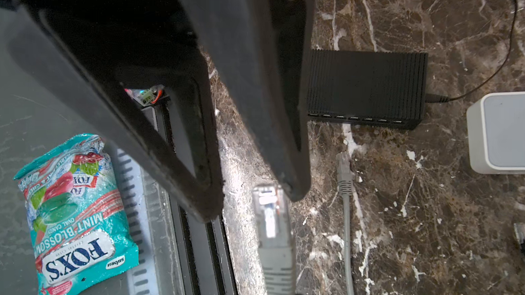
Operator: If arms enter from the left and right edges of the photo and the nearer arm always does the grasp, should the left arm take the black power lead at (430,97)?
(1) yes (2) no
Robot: 2
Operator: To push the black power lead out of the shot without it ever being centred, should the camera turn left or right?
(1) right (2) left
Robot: 2
